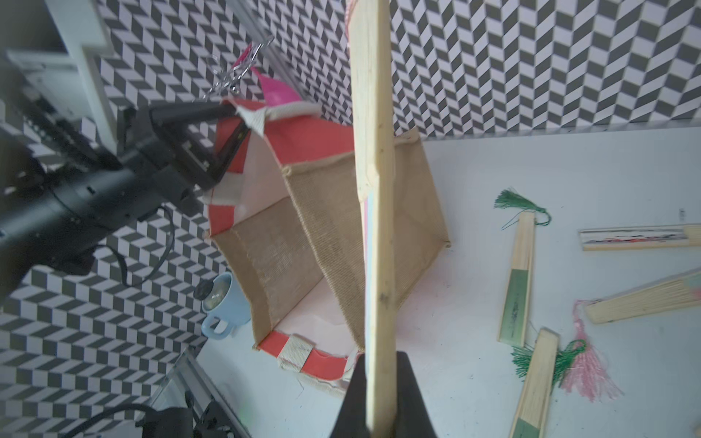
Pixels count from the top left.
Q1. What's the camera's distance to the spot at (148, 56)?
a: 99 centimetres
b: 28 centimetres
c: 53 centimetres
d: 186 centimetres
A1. c: 53 centimetres

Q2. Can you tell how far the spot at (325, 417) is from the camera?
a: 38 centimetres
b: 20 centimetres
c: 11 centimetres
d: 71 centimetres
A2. a: 38 centimetres

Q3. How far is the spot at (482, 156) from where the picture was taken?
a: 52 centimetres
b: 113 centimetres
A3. a: 52 centimetres

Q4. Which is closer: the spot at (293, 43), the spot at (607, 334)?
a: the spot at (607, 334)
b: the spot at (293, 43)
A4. a: the spot at (607, 334)

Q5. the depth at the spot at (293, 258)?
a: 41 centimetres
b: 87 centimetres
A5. a: 41 centimetres

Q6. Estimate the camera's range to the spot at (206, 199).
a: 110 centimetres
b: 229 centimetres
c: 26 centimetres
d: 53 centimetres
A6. c: 26 centimetres

